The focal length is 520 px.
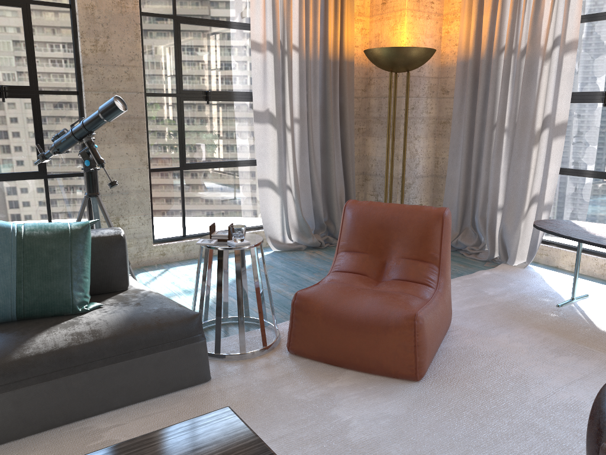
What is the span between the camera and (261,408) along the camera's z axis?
2372 mm

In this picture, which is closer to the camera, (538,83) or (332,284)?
(332,284)

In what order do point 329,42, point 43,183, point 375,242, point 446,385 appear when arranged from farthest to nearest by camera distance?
point 329,42
point 43,183
point 375,242
point 446,385

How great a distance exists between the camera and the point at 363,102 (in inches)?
218

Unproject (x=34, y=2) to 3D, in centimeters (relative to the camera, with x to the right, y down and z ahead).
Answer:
(-192, -161, 376)

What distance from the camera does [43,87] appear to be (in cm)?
390

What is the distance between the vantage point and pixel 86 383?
226 centimetres

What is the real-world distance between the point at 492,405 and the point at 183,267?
285 cm

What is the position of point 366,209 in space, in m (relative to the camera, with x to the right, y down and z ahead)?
(0.39, -0.11, 3.26)

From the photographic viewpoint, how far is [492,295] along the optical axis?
3.83m

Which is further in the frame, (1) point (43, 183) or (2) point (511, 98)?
(2) point (511, 98)

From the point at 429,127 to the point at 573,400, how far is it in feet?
11.5

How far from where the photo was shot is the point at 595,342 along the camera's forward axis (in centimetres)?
306

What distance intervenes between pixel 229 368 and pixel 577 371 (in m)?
1.81

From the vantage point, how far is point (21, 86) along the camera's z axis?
3808 millimetres

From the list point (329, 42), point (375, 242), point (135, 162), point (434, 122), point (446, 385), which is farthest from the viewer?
point (434, 122)

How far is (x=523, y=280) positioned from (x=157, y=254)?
10.0ft

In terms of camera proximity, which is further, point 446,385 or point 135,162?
point 135,162

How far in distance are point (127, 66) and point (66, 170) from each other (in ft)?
3.12

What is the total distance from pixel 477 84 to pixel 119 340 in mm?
3951

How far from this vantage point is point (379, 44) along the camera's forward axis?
5.31 meters

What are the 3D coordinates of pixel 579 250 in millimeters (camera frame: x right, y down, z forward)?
(1913, 162, 3637)

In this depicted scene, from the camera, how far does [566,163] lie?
14.6ft
